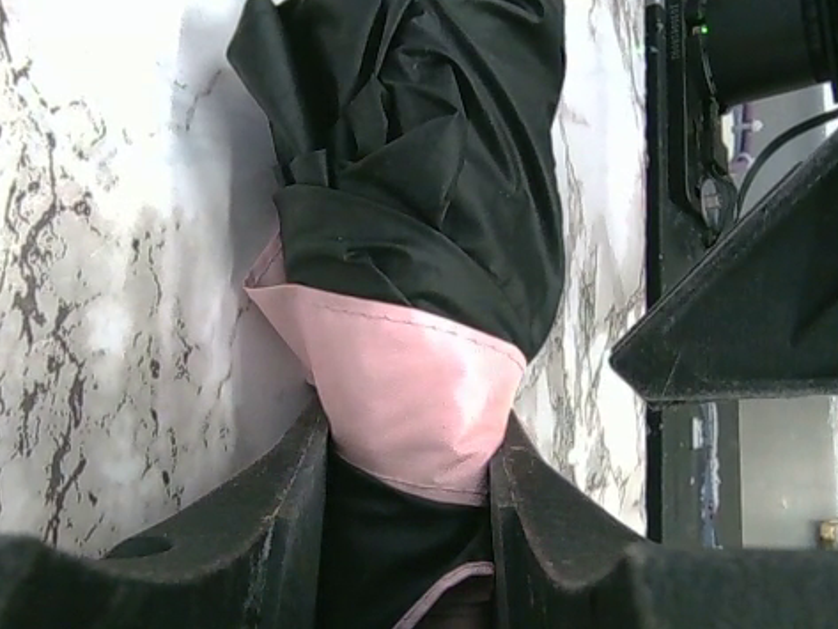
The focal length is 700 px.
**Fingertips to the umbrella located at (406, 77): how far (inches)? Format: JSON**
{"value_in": 2.7}

